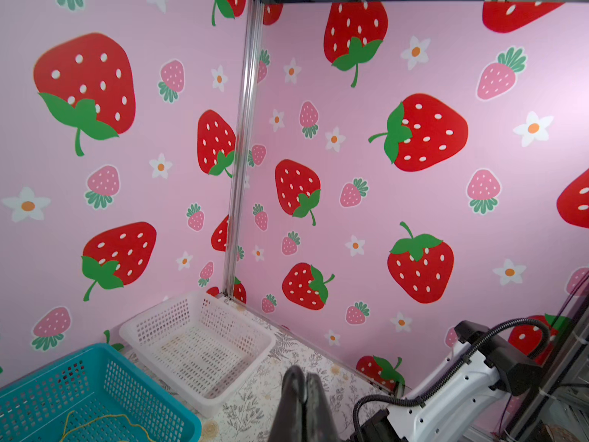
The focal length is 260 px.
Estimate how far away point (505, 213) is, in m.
0.597
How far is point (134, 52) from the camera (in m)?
0.555
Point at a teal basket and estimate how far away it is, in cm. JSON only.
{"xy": [92, 384], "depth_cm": 60.3}
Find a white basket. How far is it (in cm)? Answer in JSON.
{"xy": [202, 346], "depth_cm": 78.9}
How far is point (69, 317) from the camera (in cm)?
61.3
